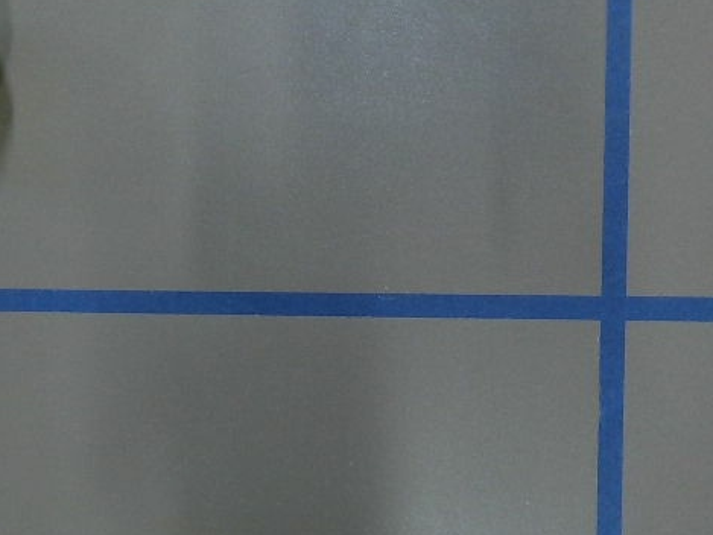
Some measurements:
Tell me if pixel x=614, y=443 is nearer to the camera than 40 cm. Yes
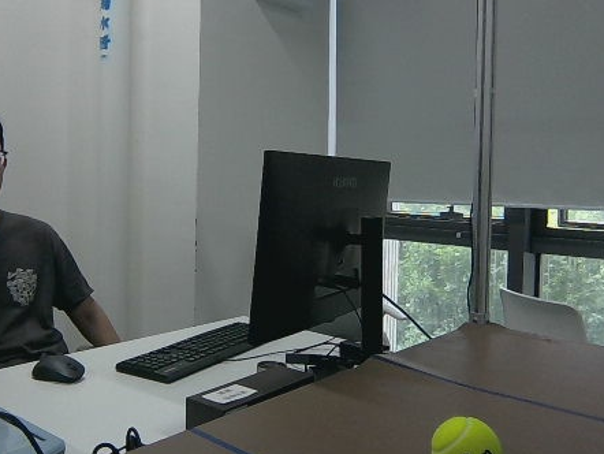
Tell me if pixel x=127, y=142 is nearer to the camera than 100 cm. No
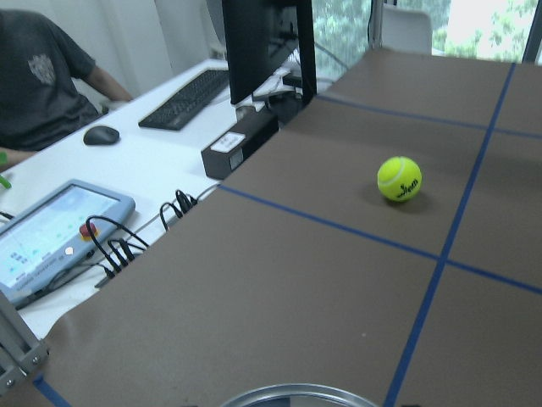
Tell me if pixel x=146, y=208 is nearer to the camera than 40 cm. No
